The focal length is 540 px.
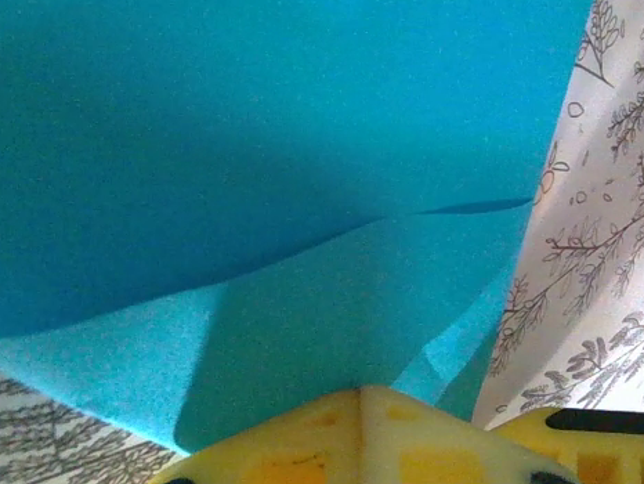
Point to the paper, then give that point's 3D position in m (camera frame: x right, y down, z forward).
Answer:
[250, 93], at (-0.008, -0.017, 0.062)

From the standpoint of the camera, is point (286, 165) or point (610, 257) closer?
point (286, 165)

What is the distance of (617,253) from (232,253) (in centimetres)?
12.2

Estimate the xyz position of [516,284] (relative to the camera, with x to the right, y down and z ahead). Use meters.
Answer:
(0.043, 0.009, 0.116)

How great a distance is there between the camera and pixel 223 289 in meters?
0.068

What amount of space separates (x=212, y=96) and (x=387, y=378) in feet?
0.198

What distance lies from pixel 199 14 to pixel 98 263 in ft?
0.092

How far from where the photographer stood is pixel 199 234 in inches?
2.50

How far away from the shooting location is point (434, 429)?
0.075m

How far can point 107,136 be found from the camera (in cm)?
5.4

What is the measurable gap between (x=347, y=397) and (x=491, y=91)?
55 millimetres

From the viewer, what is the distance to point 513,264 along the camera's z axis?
0.109 metres

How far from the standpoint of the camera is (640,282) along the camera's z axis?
166 millimetres

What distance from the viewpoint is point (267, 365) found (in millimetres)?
77

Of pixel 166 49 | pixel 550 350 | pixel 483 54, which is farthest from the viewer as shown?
pixel 550 350

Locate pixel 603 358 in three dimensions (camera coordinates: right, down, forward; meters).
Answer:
(0.090, 0.037, 0.169)

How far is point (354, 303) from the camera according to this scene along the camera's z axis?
0.083 meters

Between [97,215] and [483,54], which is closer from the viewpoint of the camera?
[97,215]
